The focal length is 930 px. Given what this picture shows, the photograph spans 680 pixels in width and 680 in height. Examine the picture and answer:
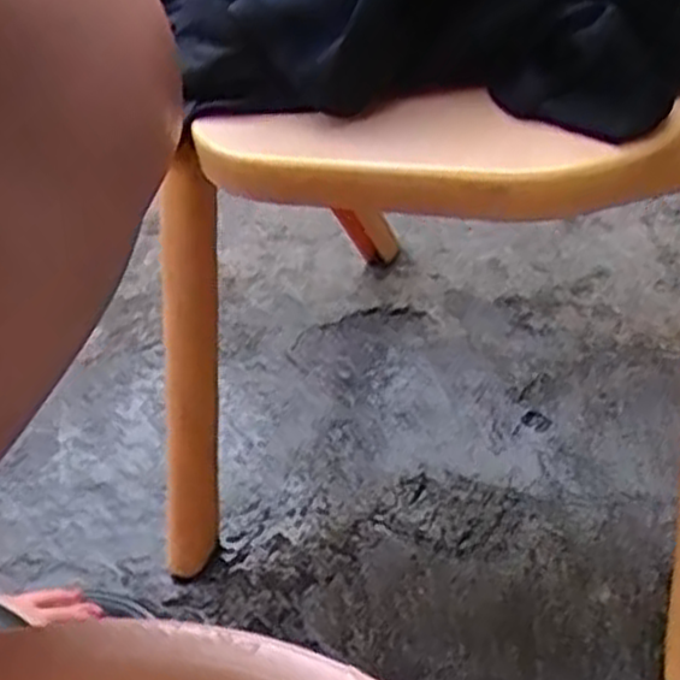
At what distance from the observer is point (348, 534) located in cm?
65.0

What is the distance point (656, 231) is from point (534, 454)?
0.866 ft

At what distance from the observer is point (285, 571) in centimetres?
63.2

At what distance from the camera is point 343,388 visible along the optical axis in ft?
2.456

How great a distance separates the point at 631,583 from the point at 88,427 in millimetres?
409

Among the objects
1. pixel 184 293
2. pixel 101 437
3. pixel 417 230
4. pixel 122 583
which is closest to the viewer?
pixel 184 293

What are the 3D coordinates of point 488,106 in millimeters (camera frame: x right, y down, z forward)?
(72, -114, 449)

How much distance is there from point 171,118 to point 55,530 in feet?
1.313

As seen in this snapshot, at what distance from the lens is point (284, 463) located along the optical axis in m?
0.702

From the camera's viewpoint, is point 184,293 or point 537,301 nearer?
point 184,293

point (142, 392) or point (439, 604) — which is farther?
point (142, 392)

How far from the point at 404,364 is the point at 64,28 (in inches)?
19.42

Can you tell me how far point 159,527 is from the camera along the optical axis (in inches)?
25.88

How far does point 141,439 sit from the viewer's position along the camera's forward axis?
0.712 metres

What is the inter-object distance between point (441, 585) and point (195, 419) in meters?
0.194

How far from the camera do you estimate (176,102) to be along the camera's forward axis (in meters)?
0.347

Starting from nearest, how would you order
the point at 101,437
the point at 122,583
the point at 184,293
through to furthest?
the point at 184,293 < the point at 122,583 < the point at 101,437

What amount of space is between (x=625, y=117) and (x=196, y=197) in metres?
0.252

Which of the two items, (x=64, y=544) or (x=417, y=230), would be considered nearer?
(x=64, y=544)

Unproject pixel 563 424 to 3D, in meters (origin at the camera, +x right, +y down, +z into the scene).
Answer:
(0.167, 0.063, 0.689)

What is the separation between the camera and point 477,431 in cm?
70.3

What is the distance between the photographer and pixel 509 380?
0.740m

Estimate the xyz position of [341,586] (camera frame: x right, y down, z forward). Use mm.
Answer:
(1, 163, 618)
